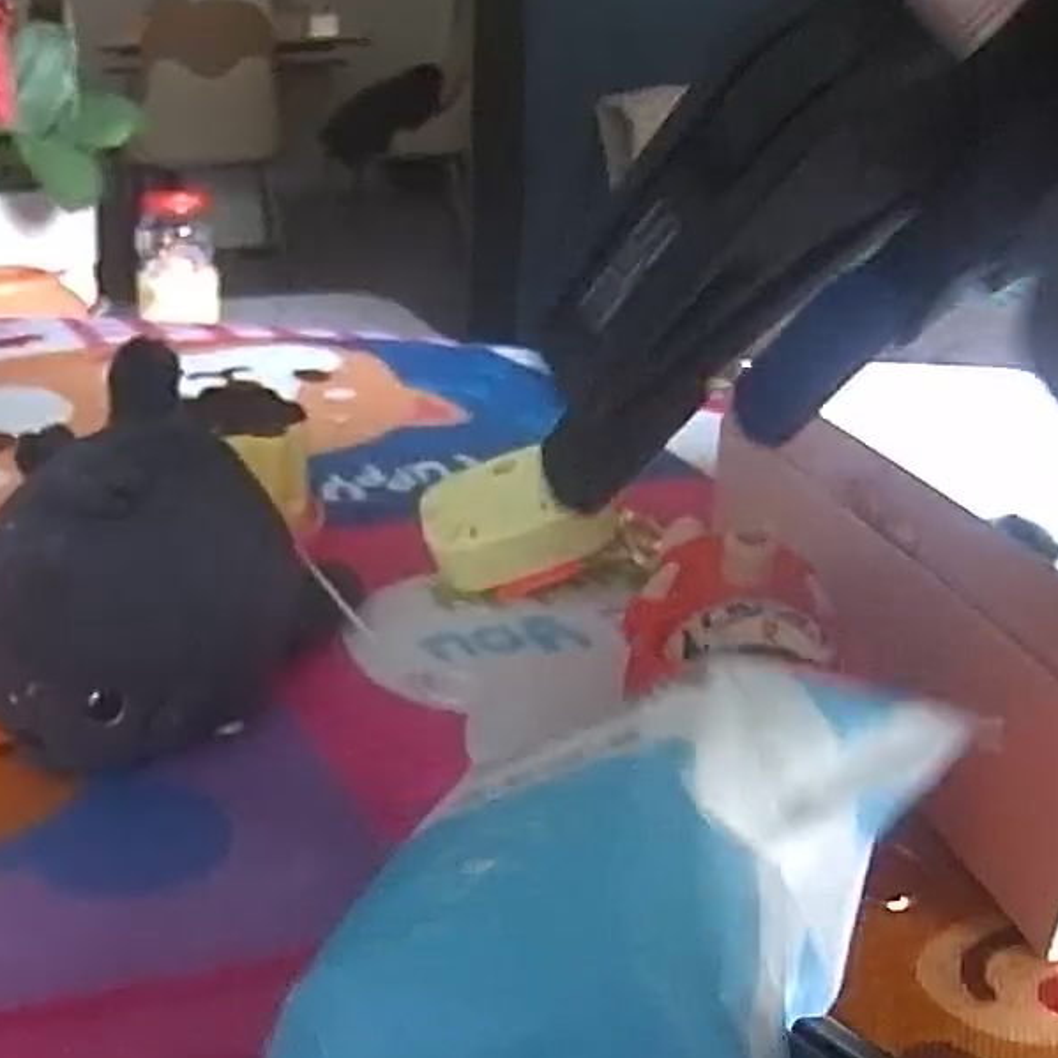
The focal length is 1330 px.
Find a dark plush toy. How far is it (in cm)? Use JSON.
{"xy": [136, 599], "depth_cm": 26.3}
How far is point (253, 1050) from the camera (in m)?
0.213
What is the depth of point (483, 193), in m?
2.411
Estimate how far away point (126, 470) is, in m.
0.267
